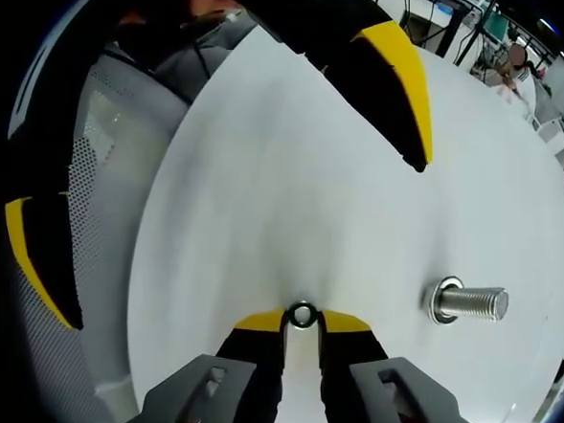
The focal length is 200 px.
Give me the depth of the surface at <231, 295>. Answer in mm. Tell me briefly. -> Looking through the camera, the surface at <231, 295> is about 123 mm away.
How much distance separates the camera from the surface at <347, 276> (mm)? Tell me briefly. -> The range from the camera to the surface at <347, 276> is 122 mm.
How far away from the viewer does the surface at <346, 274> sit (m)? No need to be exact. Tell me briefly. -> In camera coordinates, the surface at <346, 274> has a depth of 0.12 m.
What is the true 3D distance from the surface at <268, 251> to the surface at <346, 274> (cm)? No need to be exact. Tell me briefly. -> The distance of the surface at <268, 251> from the surface at <346, 274> is about 5 cm.
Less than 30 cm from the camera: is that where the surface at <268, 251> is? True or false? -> true
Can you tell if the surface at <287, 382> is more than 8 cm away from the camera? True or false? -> true
